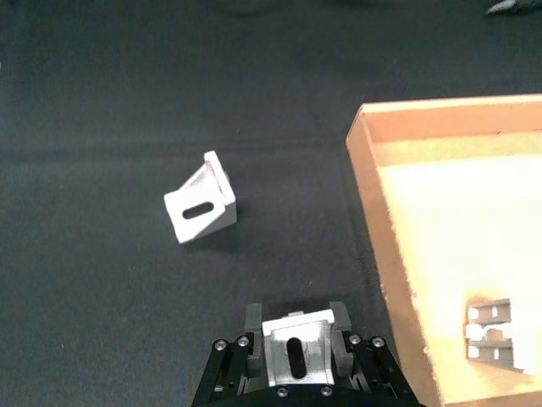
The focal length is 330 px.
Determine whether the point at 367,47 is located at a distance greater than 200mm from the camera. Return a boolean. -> True
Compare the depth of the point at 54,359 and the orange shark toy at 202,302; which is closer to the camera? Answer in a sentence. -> I don't see any orange shark toy in this image.
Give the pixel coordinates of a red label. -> I don't see a red label.
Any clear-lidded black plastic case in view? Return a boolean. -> False
